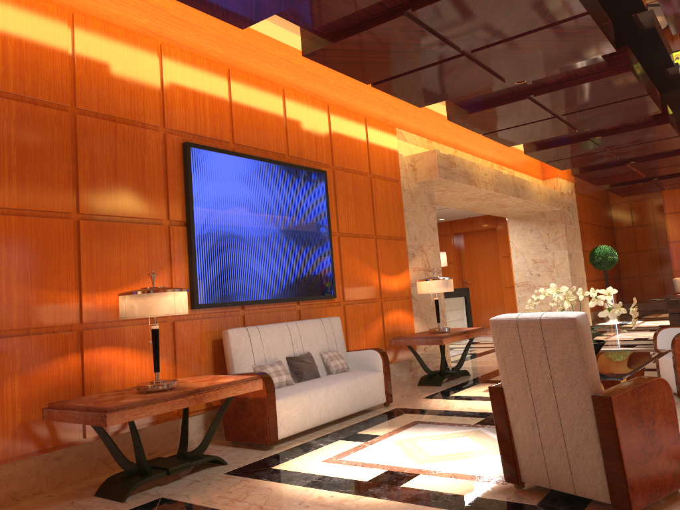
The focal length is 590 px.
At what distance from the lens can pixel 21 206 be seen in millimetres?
3973

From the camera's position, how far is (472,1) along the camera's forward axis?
4484 mm

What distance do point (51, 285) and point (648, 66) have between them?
850 cm

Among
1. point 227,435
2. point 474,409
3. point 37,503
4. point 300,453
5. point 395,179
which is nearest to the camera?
point 37,503

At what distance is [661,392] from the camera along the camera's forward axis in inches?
116

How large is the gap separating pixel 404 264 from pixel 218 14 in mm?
4524

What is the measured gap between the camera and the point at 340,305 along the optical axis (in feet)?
22.1

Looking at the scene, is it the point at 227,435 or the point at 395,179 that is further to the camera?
the point at 395,179

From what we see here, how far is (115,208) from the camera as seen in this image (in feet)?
14.9

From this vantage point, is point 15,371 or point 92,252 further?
point 92,252

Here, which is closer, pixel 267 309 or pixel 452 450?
pixel 452 450

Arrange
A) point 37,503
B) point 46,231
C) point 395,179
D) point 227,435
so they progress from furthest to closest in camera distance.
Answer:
point 395,179 → point 227,435 → point 46,231 → point 37,503

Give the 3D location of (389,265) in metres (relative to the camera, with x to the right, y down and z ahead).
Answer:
(0.64, 0.44, 7.67)

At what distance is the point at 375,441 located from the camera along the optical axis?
4.57 m

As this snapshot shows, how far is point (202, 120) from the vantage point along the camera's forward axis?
17.7ft

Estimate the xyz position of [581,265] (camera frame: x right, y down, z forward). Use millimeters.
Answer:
(5788, 827, 14110)

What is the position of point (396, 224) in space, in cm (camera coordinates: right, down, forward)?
(77, -10, 796)

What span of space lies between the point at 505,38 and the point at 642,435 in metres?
3.59

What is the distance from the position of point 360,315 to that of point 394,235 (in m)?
1.38

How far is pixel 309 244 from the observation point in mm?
6310

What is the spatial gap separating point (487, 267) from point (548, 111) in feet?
29.8

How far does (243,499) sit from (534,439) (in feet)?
5.56

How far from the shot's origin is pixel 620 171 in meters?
12.2
